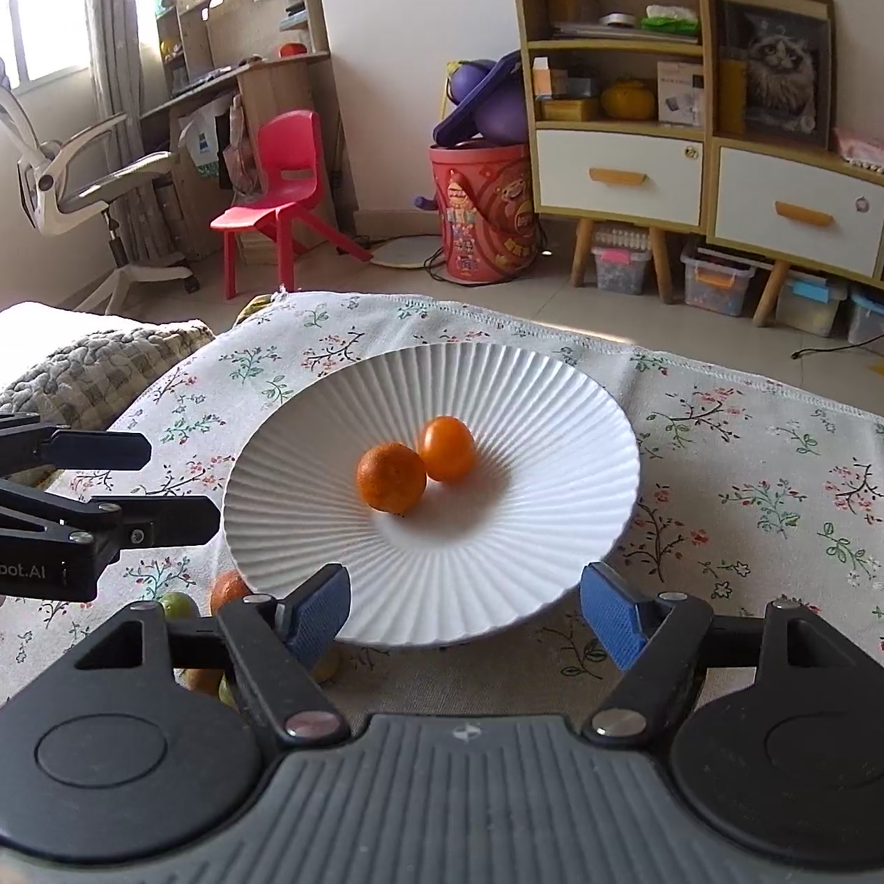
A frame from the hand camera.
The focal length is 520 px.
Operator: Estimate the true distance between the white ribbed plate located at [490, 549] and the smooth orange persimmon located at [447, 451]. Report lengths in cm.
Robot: I'd say 6.1 cm.
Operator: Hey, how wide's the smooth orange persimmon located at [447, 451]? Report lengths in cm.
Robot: 2.9 cm or so.
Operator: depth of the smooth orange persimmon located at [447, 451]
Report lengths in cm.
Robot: 27.5 cm or so.
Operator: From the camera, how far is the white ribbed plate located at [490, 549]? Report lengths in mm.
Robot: 241 mm, roughly.
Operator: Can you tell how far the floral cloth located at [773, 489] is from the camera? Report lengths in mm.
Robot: Depth: 267 mm.
